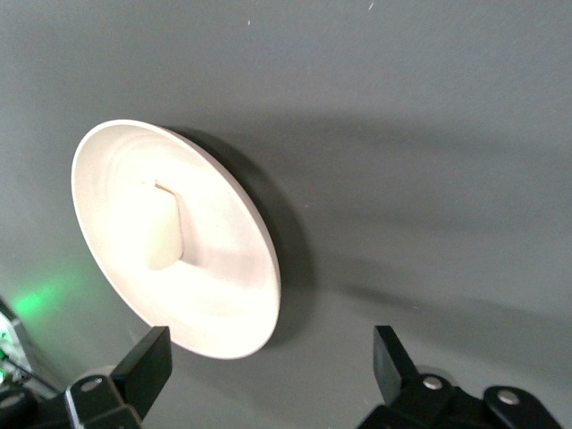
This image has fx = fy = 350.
**Question:** What distance is pixel x=219, y=385 from the camera at? In centimeters, please. No need to be exact.
**Answer:** approximately 35 centimetres

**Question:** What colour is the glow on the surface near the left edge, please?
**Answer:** Bright green

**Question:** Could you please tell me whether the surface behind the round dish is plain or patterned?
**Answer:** Plain, with a few specks

**Question:** Tell me the distance from the viewpoint to the plate seen at x=214, y=295. In centimeters, please. No need to be exact.
**Answer:** approximately 28 centimetres

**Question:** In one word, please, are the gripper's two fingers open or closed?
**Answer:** Open

